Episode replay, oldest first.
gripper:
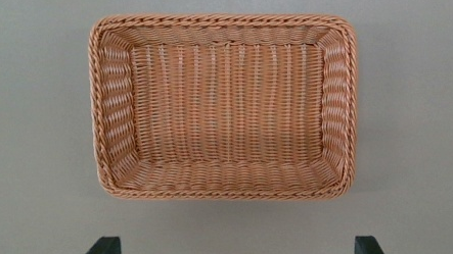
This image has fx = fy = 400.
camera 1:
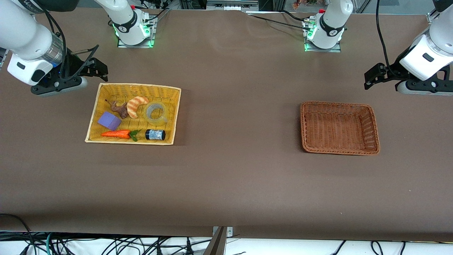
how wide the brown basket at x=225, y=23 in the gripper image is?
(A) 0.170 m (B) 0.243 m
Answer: (B) 0.243 m
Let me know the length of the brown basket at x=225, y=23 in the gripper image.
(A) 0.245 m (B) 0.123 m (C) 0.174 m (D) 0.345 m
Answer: (D) 0.345 m
